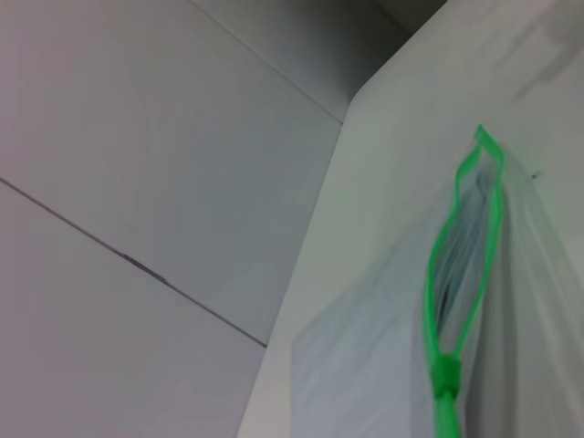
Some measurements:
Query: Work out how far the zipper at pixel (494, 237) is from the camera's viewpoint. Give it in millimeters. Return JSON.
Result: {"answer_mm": 350}
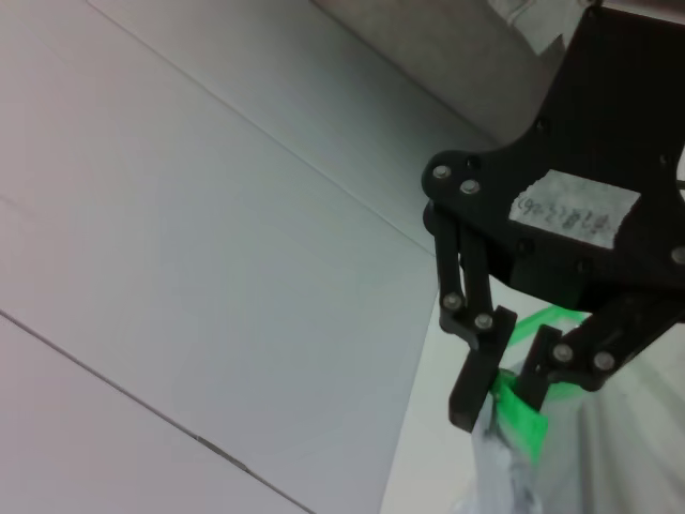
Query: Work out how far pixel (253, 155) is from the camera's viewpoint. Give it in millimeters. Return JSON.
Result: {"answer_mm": 755}
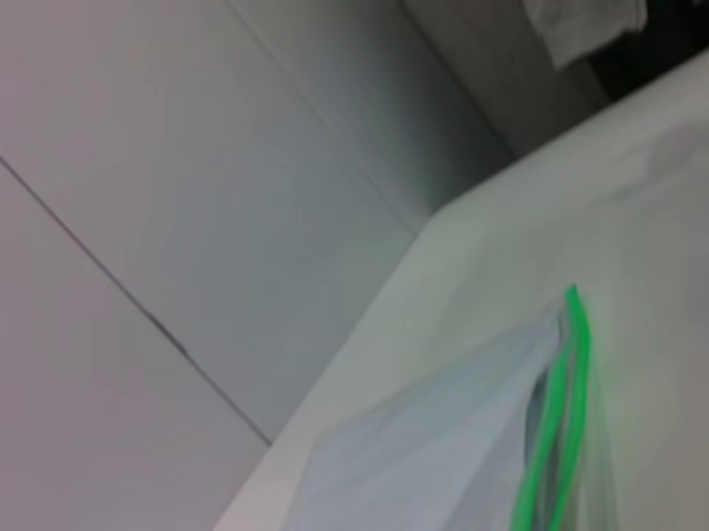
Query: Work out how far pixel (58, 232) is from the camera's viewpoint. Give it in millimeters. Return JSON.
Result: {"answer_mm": 570}
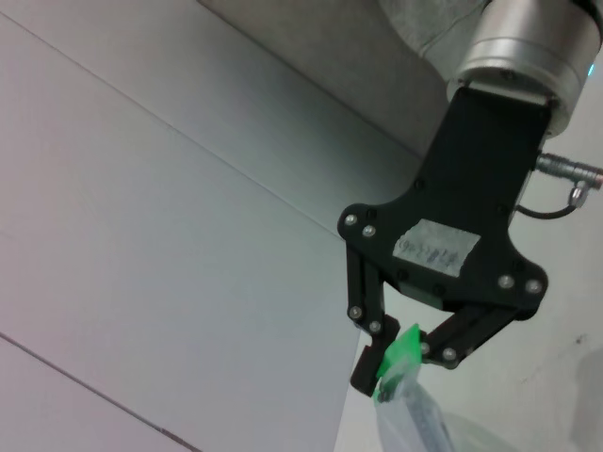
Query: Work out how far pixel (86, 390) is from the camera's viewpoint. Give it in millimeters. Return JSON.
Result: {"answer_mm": 500}
